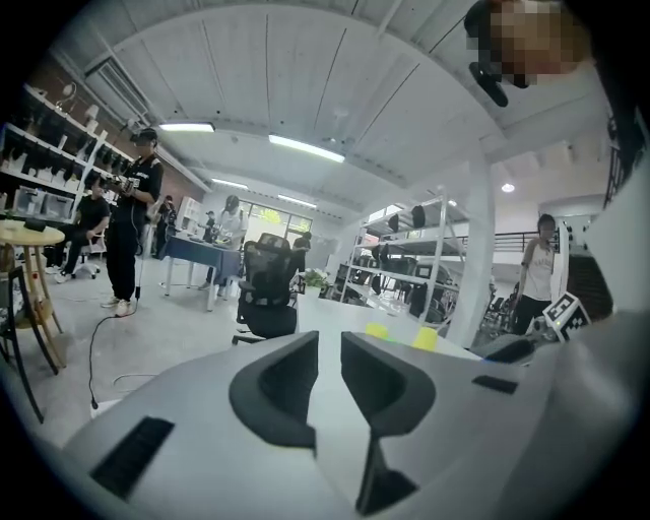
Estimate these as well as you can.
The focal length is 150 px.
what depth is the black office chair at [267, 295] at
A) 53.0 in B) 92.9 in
A
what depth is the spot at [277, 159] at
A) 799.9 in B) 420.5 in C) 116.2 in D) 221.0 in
C
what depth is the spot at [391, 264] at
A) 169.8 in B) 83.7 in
B
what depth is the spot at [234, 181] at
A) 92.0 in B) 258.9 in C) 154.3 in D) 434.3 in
C
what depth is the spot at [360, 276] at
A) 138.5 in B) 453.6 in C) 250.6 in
A
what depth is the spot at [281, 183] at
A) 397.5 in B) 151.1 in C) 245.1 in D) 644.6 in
B
